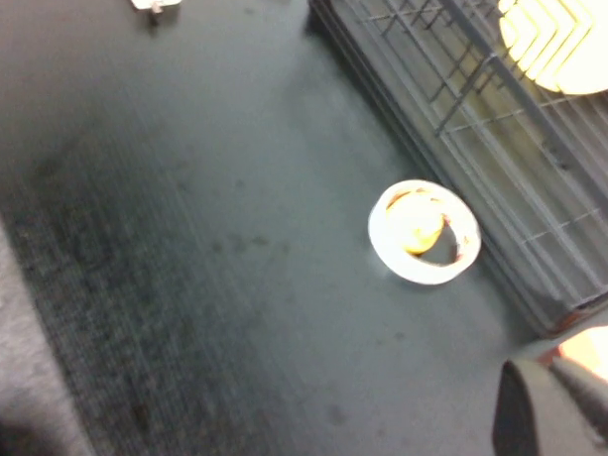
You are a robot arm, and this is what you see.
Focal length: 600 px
Input: Who's closer to the camera, pixel (517, 383) or pixel (308, 285)?
Output: It's pixel (517, 383).
Input: Find the distance between pixel (565, 447) and the camera. Round it.
Output: Pixel (565, 447) sits about 8 cm away.
Input: What's the range from the camera to pixel (512, 197)? Round it.
Output: Approximately 56 cm.
Input: Tell me: pixel (258, 187) or pixel (55, 377), which is nearer the camera?
Output: That would be pixel (55, 377).
Input: Depth estimate for pixel (287, 50), please. Round it.
Output: 58 cm or so.
Input: So how far is pixel (517, 383) from pixel (258, 187)? Round it.
Output: 40 cm
